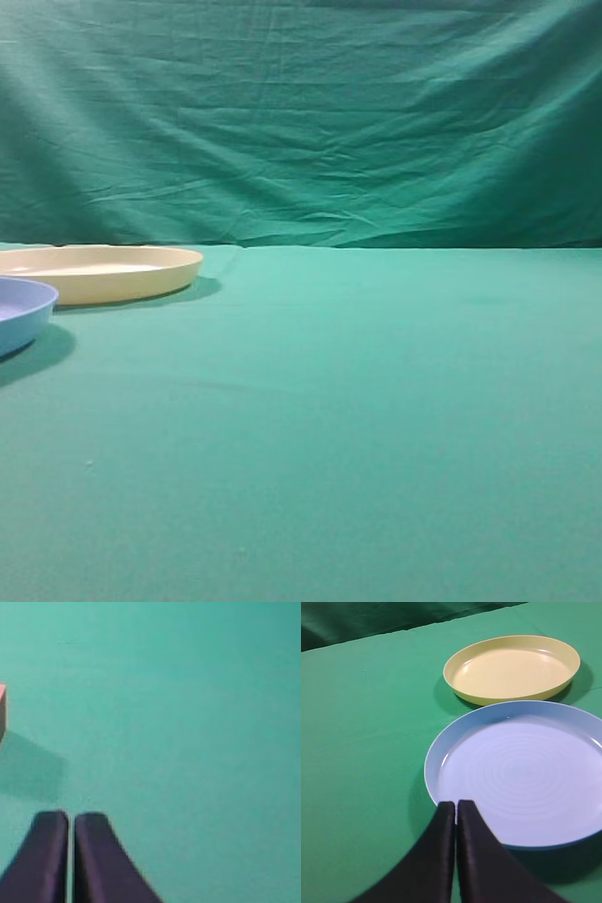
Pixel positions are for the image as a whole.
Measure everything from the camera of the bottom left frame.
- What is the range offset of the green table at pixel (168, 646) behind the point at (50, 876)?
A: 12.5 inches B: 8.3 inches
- A
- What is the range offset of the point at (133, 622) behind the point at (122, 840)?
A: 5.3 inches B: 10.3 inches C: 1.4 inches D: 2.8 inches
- A
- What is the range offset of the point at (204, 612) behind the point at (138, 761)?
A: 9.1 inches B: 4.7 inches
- B
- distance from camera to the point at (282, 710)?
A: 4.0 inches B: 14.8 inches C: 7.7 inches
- B
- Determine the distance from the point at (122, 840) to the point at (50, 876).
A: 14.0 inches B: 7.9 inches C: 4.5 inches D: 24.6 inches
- B
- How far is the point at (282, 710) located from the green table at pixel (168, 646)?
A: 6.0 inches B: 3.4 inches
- B
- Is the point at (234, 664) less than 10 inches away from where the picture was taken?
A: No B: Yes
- A
